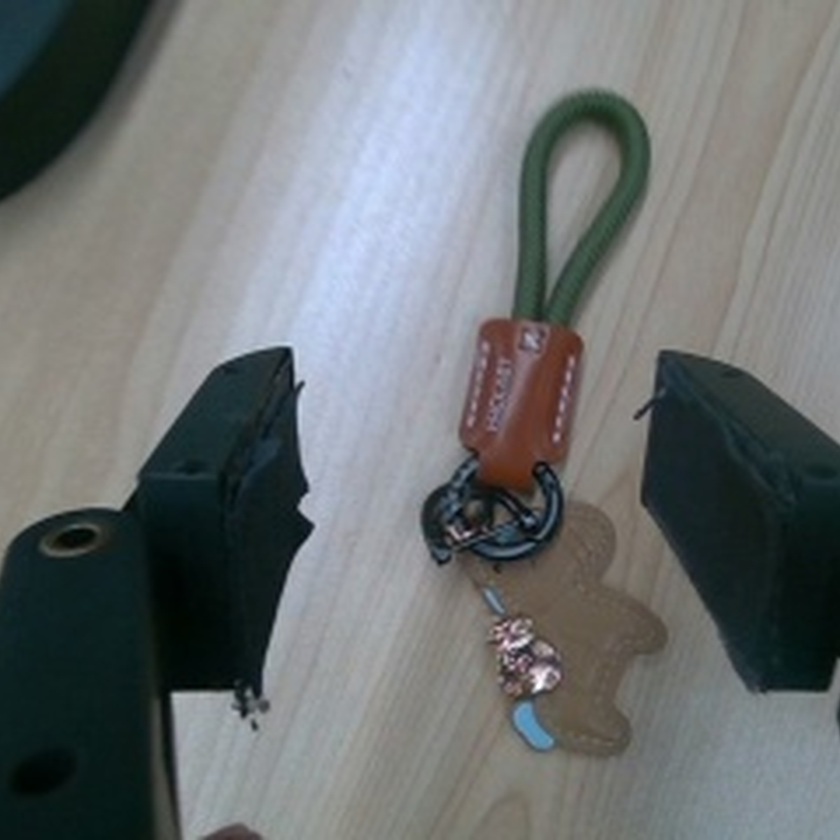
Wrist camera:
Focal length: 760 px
In reality, the orange-brown tag at (526, 358) is 1 in wide.
In this image, the depth of the brown leather tag at (600, 628) is roughly 7 in.
